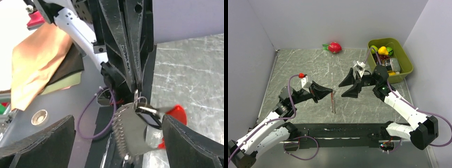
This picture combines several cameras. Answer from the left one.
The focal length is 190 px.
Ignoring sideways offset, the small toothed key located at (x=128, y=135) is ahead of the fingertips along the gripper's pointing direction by 0.8 inches.
